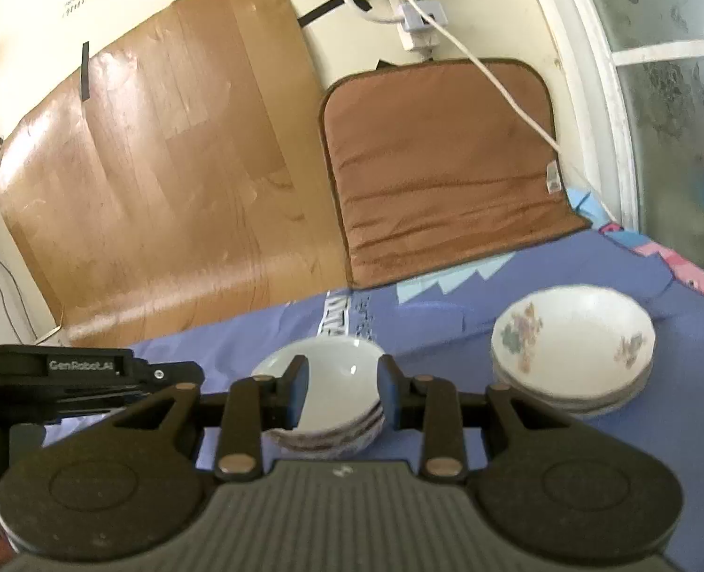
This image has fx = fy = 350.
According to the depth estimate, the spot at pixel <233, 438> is sixty-four millimetres from the camera.
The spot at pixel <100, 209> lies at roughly five hundred fifteen millimetres from the camera.
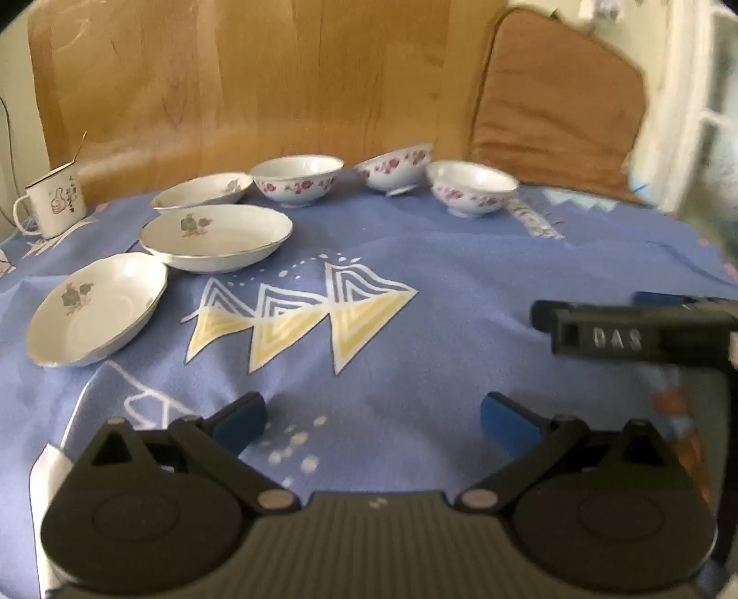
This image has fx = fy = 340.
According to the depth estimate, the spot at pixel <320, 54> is three hundred seventy-five millimetres from the camera.
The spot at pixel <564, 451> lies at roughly sixty-eight millimetres from the camera.
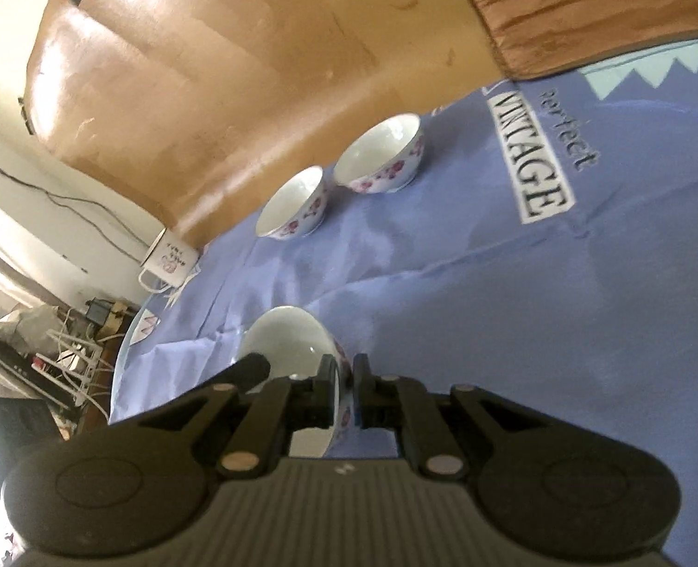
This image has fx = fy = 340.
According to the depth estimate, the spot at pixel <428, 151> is two hundred ninety millimetres from the camera.
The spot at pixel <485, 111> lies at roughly two hundred sixty-eight millimetres from the camera.
